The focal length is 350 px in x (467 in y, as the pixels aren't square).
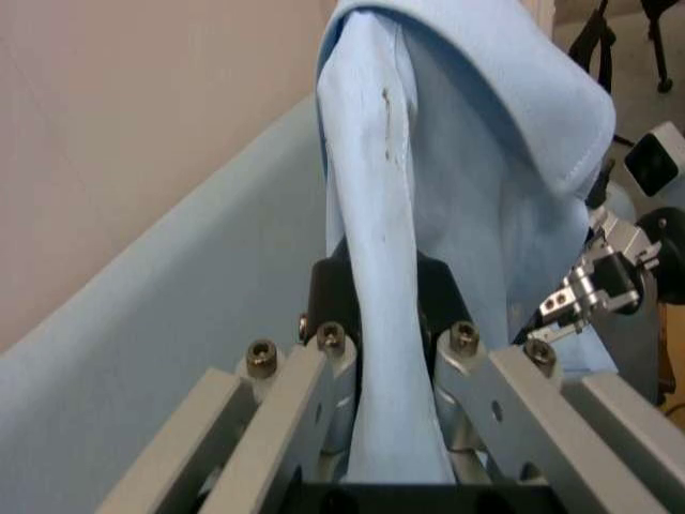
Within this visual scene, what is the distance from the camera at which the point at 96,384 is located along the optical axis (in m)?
0.492

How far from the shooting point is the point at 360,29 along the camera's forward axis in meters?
0.130

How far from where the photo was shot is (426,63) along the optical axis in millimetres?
141

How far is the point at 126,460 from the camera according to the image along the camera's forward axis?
0.532m

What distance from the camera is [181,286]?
58.2 centimetres

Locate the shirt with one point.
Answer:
(460, 161)

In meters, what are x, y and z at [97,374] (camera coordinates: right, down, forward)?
(-0.345, 0.124, 0.493)

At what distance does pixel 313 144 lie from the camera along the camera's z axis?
0.778 m

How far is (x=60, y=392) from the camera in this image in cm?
46.0

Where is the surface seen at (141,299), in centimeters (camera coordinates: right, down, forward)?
(-30.7, 4.8, 53.9)

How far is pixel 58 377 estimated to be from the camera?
459mm

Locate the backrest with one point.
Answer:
(161, 322)
